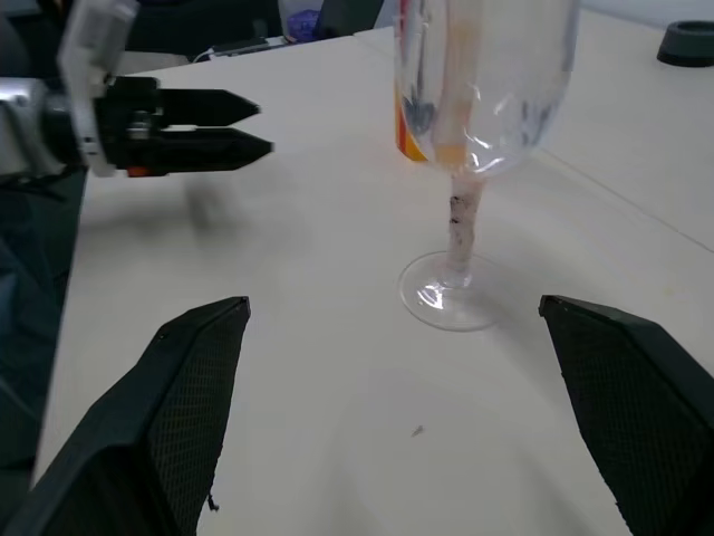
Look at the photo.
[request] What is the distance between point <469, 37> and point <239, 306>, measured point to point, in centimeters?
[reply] Just about 11.4 cm.
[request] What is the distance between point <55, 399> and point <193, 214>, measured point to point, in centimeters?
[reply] Just about 14.9 cm.
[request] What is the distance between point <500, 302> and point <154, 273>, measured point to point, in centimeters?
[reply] Just about 20.9 cm.
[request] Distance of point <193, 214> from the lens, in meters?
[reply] That's 0.318 m.
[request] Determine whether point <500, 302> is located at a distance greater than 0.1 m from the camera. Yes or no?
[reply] yes
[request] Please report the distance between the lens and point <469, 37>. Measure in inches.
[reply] 5.6 in.
